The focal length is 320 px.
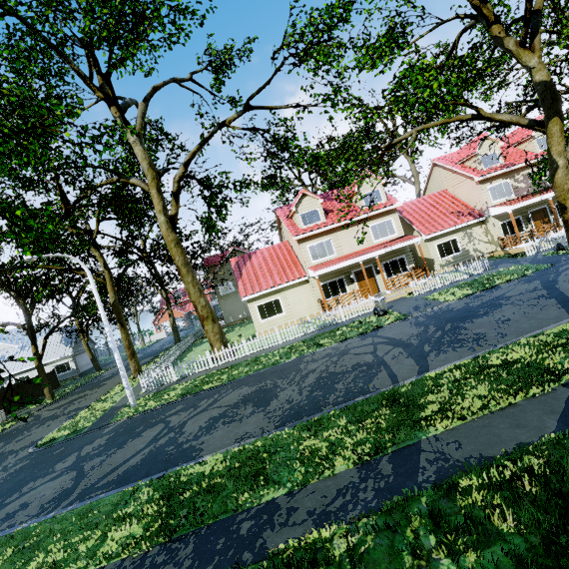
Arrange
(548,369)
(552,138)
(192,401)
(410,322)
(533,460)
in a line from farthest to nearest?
(410,322), (192,401), (552,138), (548,369), (533,460)

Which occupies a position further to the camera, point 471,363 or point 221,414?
point 221,414

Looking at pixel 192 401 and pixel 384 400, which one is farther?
pixel 192 401

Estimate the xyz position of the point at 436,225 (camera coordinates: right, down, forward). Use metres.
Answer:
(12.11, -4.76, 25.72)

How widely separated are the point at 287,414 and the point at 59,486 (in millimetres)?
7608

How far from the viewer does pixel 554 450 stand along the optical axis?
499 centimetres

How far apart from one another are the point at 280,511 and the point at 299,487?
620 millimetres

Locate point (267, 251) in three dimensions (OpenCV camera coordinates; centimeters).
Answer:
(-151, -286, 2704)

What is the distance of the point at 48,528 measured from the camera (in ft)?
25.3

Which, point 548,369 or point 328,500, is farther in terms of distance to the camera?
point 548,369

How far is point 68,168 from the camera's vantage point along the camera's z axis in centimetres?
2077

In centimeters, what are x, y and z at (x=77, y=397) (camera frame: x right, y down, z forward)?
(-1694, 923, 2579)

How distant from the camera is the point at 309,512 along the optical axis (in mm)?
5453

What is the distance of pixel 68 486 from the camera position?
9.79m

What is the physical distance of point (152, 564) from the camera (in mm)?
5420

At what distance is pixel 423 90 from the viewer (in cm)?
666

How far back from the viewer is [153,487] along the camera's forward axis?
320 inches

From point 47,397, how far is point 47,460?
2090 cm

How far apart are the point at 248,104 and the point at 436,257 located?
59.6 ft

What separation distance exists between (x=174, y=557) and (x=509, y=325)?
38.1 feet

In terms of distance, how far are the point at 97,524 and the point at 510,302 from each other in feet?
51.7

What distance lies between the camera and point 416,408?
7.63 m

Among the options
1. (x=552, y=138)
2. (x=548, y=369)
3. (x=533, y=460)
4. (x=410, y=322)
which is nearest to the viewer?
(x=533, y=460)
